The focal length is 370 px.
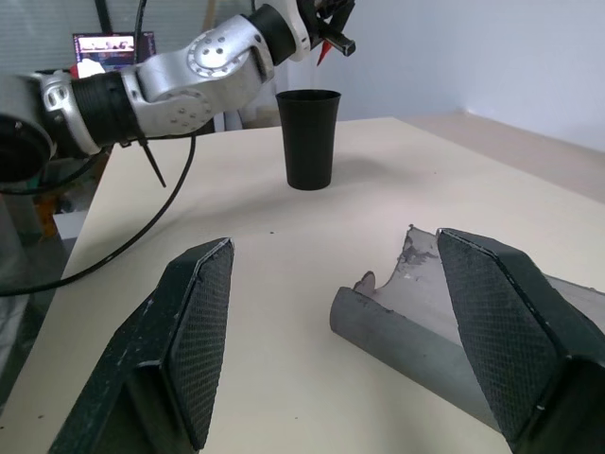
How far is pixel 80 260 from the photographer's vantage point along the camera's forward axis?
350mm

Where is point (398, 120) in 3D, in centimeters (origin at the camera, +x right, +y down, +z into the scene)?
(21.9, -23.3, 83.0)

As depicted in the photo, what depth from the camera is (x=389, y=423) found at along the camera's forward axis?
203 mm

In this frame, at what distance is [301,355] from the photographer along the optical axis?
247 mm

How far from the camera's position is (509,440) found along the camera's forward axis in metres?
0.07

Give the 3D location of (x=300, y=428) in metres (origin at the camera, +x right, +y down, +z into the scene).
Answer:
(0.000, 0.110, 0.200)

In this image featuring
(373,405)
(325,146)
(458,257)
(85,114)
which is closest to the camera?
(458,257)

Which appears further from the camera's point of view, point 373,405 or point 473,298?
point 373,405

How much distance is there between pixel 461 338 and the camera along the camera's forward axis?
0.09 m

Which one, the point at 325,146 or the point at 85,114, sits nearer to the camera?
the point at 85,114

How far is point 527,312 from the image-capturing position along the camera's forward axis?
6.4 centimetres

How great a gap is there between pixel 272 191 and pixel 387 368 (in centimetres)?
29.9

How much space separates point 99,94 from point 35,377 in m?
0.21

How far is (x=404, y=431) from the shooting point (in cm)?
19.8

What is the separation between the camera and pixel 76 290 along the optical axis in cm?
31.2

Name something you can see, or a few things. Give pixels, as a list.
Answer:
- cup (309, 139)
- case (444, 323)

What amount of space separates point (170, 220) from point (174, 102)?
0.487 ft

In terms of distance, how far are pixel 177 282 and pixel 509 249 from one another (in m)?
0.07
